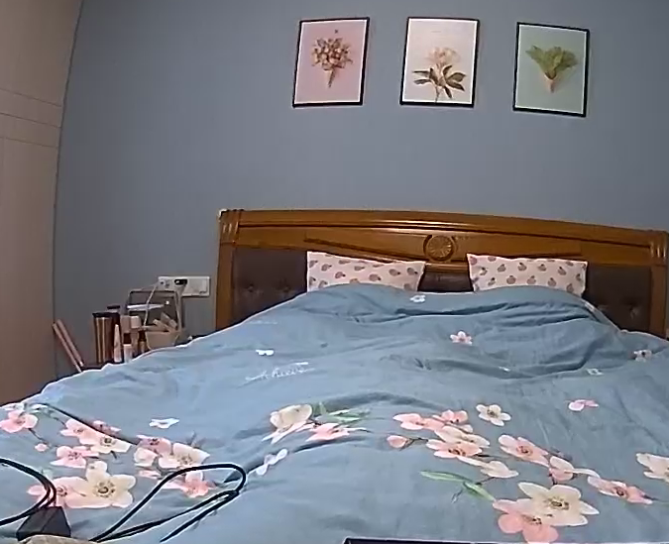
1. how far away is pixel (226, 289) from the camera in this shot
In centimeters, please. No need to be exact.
Its depth is about 250 cm.
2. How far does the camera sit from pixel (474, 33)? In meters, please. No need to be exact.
Maybe 2.39 m.
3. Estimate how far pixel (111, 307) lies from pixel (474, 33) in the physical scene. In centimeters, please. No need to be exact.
About 198 cm.
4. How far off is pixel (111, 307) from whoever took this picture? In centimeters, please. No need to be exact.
274 cm from the camera.
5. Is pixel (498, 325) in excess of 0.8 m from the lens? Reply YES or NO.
YES.
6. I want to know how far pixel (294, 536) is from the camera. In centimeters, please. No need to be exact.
It's roughly 53 cm from the lens.
